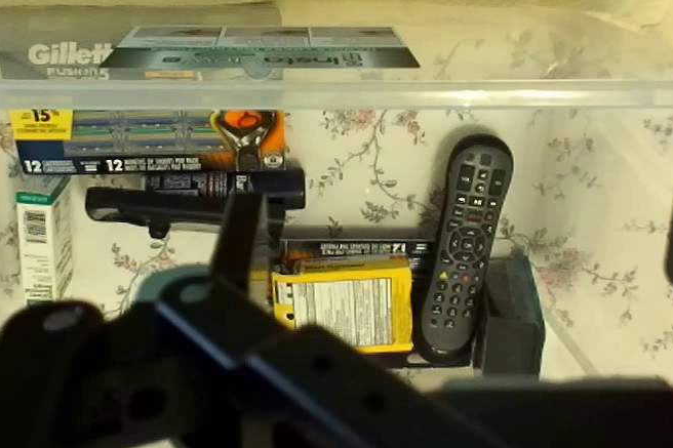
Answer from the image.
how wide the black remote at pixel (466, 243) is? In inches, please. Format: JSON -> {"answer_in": 1.6}
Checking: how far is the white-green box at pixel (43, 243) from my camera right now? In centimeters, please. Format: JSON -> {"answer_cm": 58.0}
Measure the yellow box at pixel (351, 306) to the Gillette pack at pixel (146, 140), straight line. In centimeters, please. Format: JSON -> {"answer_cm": 20.6}
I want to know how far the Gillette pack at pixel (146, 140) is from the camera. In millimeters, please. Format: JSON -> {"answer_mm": 566}
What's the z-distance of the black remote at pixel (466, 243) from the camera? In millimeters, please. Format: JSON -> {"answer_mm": 583}
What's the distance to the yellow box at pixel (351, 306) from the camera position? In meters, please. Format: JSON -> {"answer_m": 0.598}
